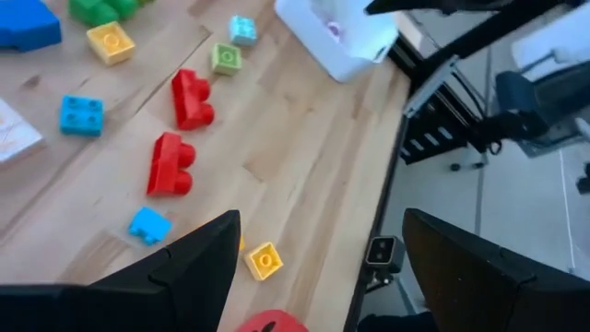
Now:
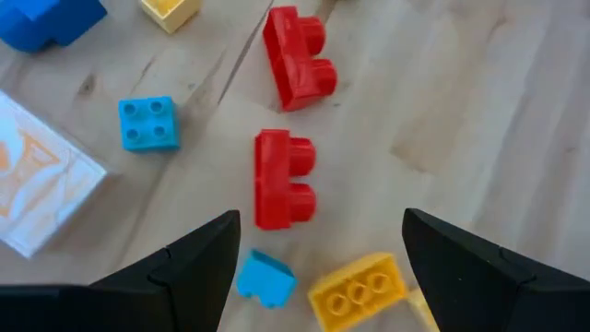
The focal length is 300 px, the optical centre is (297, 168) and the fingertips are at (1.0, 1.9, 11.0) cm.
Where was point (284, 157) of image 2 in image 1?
[176, 151]
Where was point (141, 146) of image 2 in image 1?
[74, 126]
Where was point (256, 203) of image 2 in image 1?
[150, 178]
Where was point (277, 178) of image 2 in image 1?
[169, 163]
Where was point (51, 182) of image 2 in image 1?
out of view
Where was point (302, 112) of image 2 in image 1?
[189, 133]
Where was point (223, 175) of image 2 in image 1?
[128, 159]
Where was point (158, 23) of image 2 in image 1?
[101, 57]
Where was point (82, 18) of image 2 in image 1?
[43, 40]
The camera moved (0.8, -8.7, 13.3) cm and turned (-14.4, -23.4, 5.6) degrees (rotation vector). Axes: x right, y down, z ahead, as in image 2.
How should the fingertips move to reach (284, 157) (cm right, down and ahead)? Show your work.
Match in image 1: (176, 151)
Lens distortion: small
Without the rotation = (176, 151) rotated by (14.4, 23.4, -5.6) degrees = (298, 82)
Shift in y = 82 − 157 = -75 px
Pixels from centre = 82 − 168 = -86 px
Depth = (focal length × move down − pixels from centre × move ahead) ÷ shift = (300 × (-8.7) − (-86) × 13.3) ÷ (-75) = (-2610 − (-1143.8)) ÷ (-75) = -1466.2 ÷ (-75) = 19.5 cm
Right of the camera = (x − centre x) × depth ÷ focal length = (284 − 297) × 19.5 ÷ 300 = -0.8 cm
Down from the camera = (y − centre y) × depth ÷ focal length = (157 − 168) × 19.5 ÷ 300 = -0.7 cm
From the fingertips = (right, down, depth) − fingertips = (-0.8, -0.7, 19.5) − (1.0, 1.9, 11.0) = (-1.8, -2.6, 8.5) cm
Is that point where the fingertips would close? no
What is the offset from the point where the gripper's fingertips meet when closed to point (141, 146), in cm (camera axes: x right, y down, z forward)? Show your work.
Match in image 1: (74, 126)
Lens distortion: small
Without the rotation = (74, 126) rotated by (14.4, 23.4, -5.6) degrees = (214, 74)
Shift in x = 214 − 141 = 73 px
Pixels from centre = 214 − 297 = -83 px
Depth = (focal length × move right − pixels from centre × move ahead) ÷ shift = (300 × 0.8 − (-83) × 13.3) ÷ 73 = (240 − (-1103.9)) ÷ 73 = 1343.9 ÷ 73 = 18.4 cm
Right of the camera = (x − centre x) × depth ÷ focal length = (141 − 297) × 18.4 ÷ 300 = -9.6 cm
Down from the camera = (y − centre y) × depth ÷ focal length = (146 − 168) × 18.4 ÷ 300 = -1.3 cm
From the fingertips = (right, down, depth) − fingertips = (-9.6, -1.3, 18.4) − (1.0, 1.9, 11.0) = (-10.6, -3.2, 7.4) cm
Is that point where the fingertips would close? no
